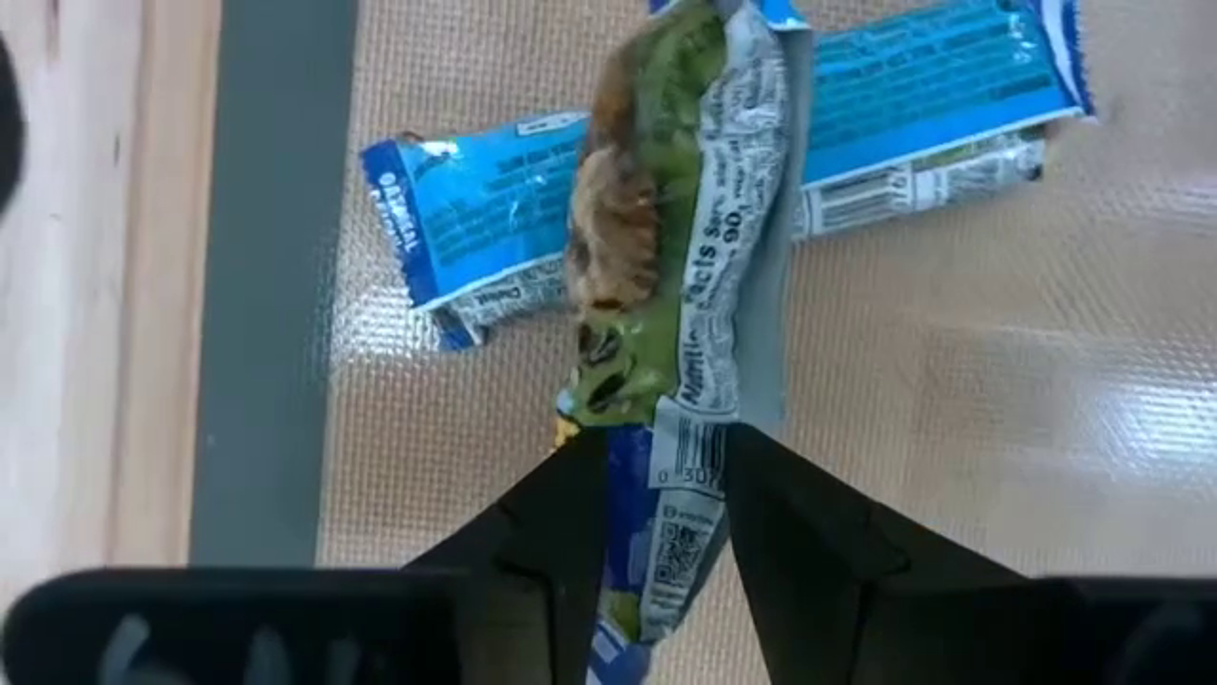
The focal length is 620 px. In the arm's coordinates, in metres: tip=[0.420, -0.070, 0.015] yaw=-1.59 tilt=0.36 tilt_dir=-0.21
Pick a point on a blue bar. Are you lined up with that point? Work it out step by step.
Blue bar: at (904, 105)
Where the gripper would land: (669, 457)
Gap right in the image: about 0.043 m
Gap up in the image: about 0.063 m
Image right, in the arm's axes = (cos(yaw), sin(yaw)) = (cos(-1.59), sin(-1.59)) = (-0.019, -1.000)
Image up, in the arm's axes = (-sin(yaw), cos(yaw)) = (1.000, -0.019)
Move = gap right * image right + gap up * image up = 0.043 * (-0.019, -1.000) + 0.063 * (1.000, -0.019) = (0.062, -0.044) m
New position = tip + move = (0.420, -0.070) + (0.062, -0.044) = (0.482, -0.114) m
Distance to move = sqrt(0.062^2 + (-0.044)^2) = 0.076 m
Lined up (within 0.02 m)? 0.076 >= 0.02, so no
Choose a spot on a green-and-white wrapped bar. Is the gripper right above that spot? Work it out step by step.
Green-and-white wrapped bar: at (676, 324)
Where the gripper would land: (669, 457)
Gap right in the image: about 0.000 m
Gap up in the image: about 0.023 m
Image right, in the arm's axes = (cos(yaw), sin(yaw)) = (cos(-1.59), sin(-1.59)) = (-0.019, -1.000)
Image up, in the arm's axes = (-sin(yaw), cos(yaw)) = (1.000, -0.019)
Move = gap right * image right + gap up * image up = 0.000 * (-0.019, -1.000) + 0.023 * (1.000, -0.019) = (0.023, 0.000) m
New position = tip + move = (0.420, -0.070) + (0.023, 0.000) = (0.443, -0.070) m
Distance to move = sqrt(0.023^2 + 0.000^2) = 0.023 m
Lined up (within 0.02 m)? 0.023 >= 0.02, so no
